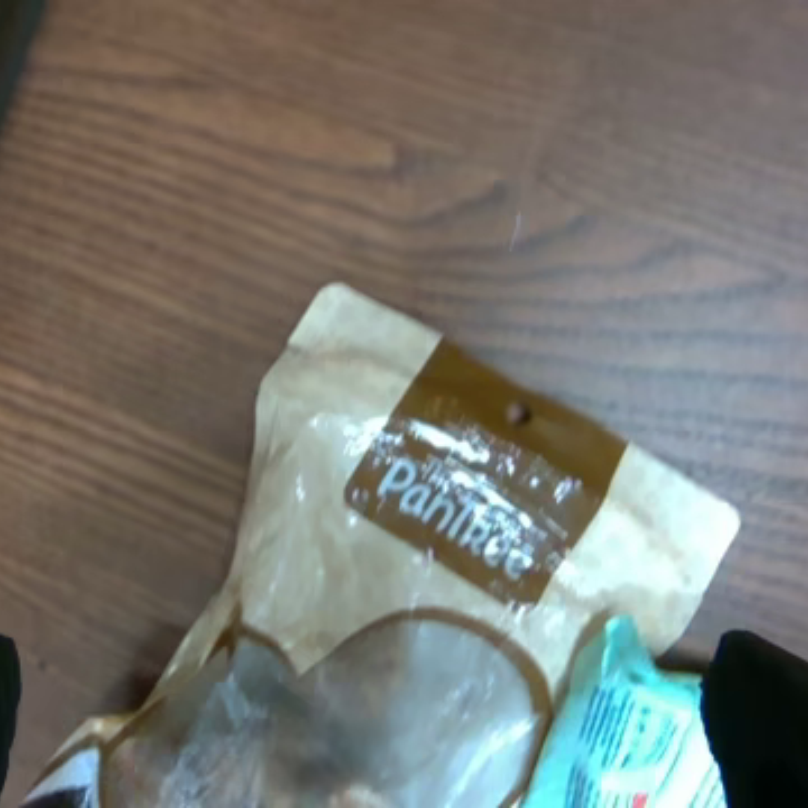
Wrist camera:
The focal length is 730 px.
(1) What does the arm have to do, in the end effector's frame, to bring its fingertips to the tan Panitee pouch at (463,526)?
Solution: right 0.035 meters; down 0.059 meters; forward 0.114 meters
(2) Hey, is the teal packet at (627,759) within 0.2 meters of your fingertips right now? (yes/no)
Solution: yes
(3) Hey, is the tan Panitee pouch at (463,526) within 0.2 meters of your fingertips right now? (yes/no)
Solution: yes
